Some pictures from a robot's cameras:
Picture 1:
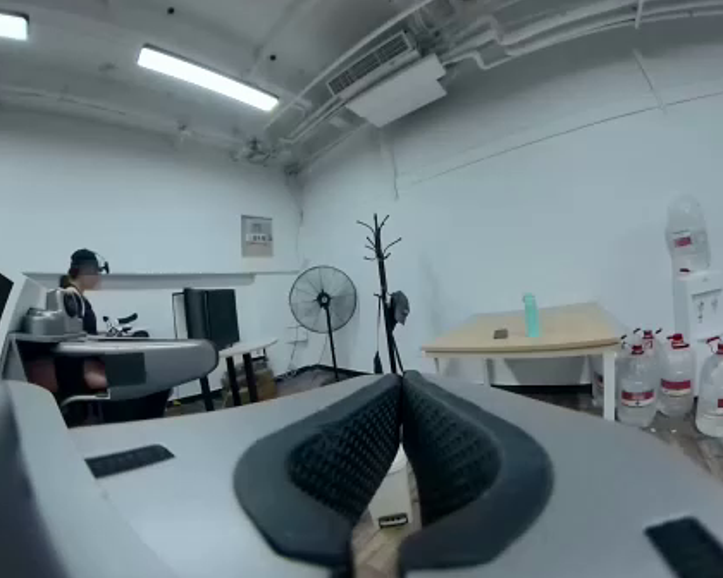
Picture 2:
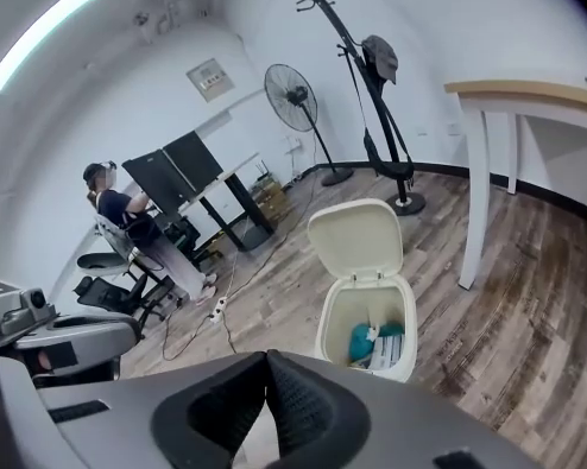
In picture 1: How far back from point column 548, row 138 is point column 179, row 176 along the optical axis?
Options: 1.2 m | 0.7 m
1.2 m
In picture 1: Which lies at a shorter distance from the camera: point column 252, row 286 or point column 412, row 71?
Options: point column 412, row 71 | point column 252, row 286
point column 412, row 71
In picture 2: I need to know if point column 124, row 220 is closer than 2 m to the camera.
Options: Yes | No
Yes
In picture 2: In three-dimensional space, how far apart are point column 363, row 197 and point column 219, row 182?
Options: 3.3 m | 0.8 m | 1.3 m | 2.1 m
1.3 m
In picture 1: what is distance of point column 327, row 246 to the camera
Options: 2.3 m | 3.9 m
3.9 m
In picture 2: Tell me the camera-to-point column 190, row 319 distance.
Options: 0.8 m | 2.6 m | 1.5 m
1.5 m
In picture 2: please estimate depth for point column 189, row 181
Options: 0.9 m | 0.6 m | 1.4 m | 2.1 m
1.4 m
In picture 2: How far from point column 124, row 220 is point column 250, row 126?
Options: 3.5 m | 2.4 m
2.4 m
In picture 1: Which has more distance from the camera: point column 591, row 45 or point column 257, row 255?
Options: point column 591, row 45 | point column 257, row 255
point column 257, row 255
